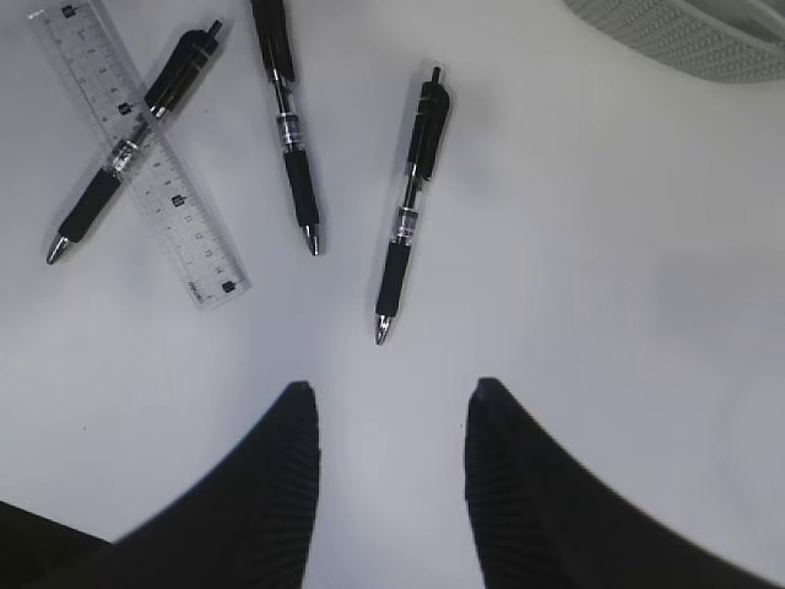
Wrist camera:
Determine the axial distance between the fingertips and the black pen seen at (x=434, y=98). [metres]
0.217 m

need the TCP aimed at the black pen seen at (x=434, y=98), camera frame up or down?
up

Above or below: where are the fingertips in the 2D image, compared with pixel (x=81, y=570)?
above

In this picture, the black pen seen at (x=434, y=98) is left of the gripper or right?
right

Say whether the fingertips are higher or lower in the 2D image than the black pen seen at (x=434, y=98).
lower

